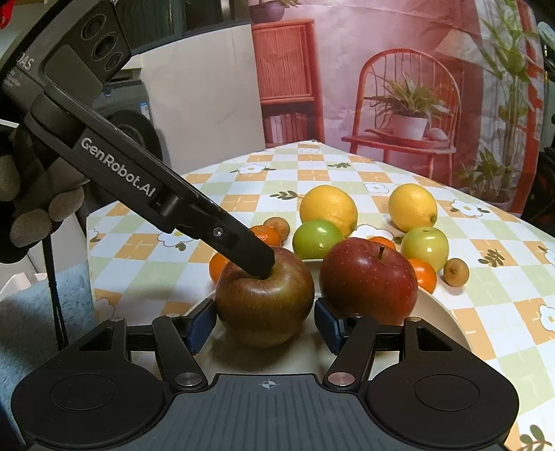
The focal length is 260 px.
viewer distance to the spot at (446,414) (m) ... 0.04
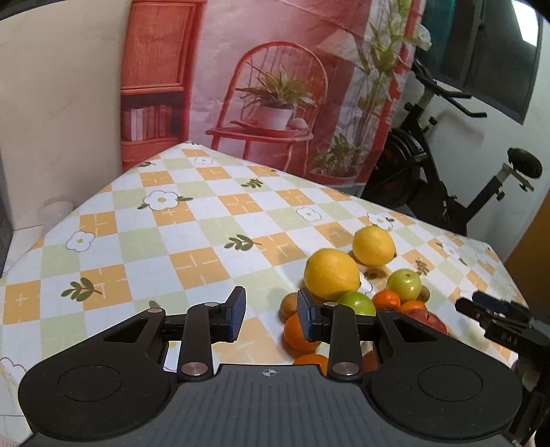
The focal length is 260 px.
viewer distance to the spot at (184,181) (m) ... 0.43
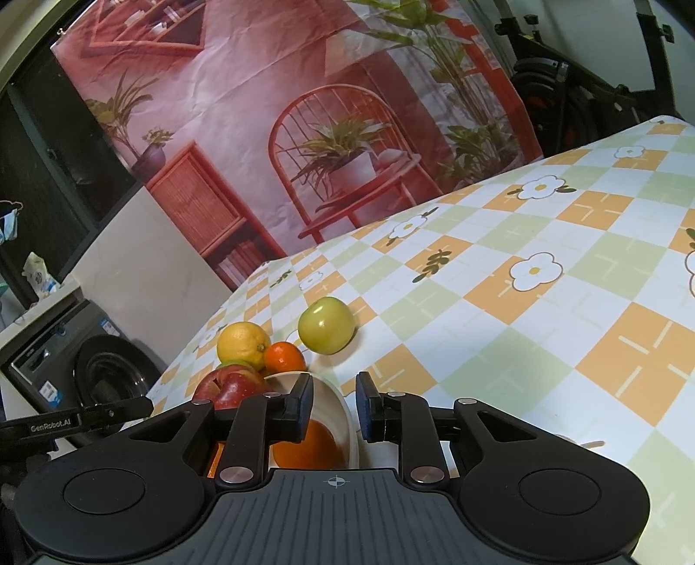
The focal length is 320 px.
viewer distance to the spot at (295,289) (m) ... 0.48
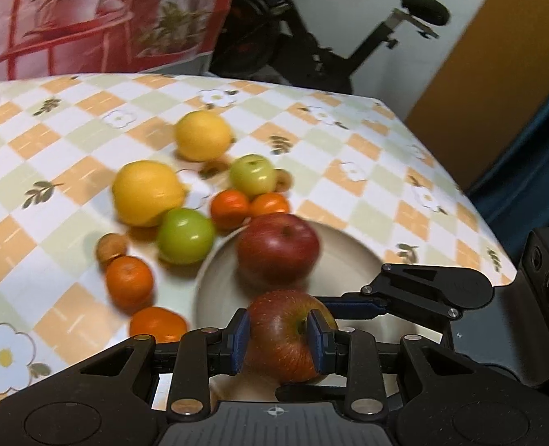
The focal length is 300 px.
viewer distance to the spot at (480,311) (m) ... 0.16
